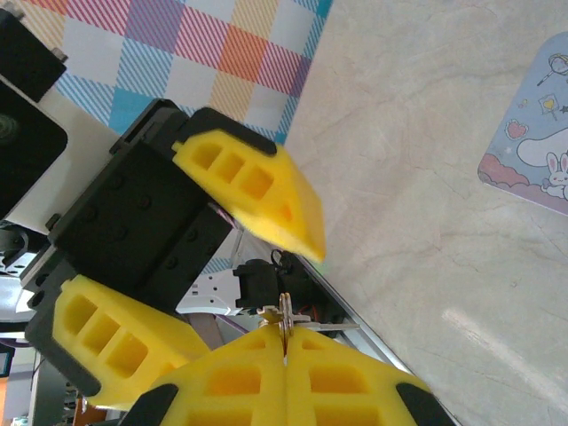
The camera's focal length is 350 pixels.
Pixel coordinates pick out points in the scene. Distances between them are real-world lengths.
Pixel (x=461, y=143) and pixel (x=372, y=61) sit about 22.7 cm from each other.
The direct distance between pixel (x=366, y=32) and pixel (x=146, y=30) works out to 38.8 cm.
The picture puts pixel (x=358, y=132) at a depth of 56.9 cm.
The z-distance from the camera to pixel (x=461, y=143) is 41.6 cm.
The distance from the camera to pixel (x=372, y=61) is 56.0 cm.
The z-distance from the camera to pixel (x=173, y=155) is 13.4 cm.
